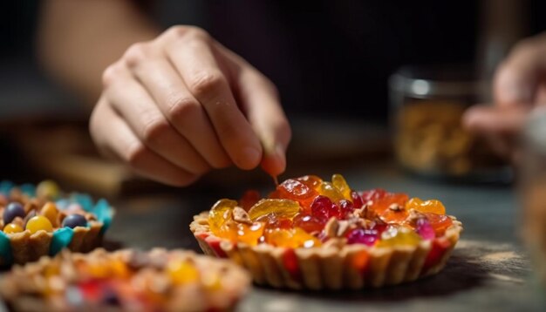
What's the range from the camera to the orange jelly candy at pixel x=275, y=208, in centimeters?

Looks like 58.4 cm.

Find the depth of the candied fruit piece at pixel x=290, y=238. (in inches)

21.8 in or so.

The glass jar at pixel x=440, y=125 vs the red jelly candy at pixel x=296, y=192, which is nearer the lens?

Closer: the red jelly candy

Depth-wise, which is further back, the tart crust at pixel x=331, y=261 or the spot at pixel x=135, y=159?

The spot at pixel x=135, y=159 is the farther one.

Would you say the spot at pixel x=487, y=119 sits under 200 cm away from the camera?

yes

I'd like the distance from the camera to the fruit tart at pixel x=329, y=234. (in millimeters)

I'd say 553 mm.

